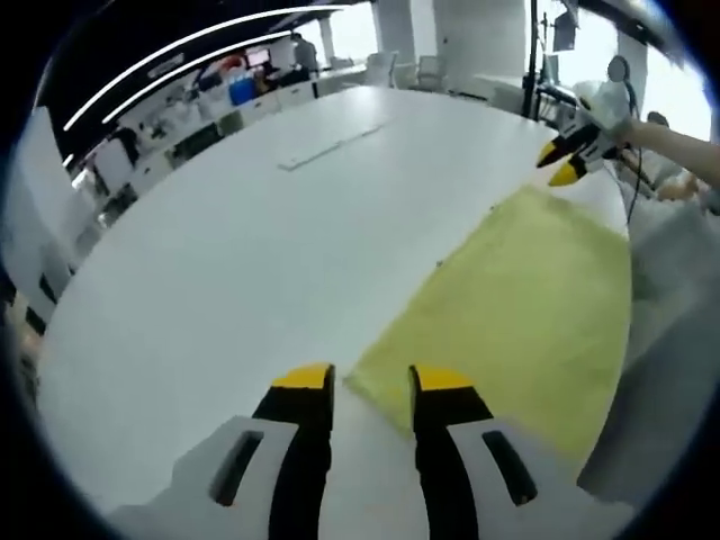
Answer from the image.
Let me know the depth of the yellow garment at (518,315). No need to be exact.

18 centimeters

Determine whether pixel (423,336) or pixel (311,399) is closer to the camera.

pixel (311,399)

Which is closer: pixel (353,145), pixel (482,320)?

pixel (482,320)

Pixel (377,455) and pixel (203,375): which of them is farther from the lens?

pixel (203,375)

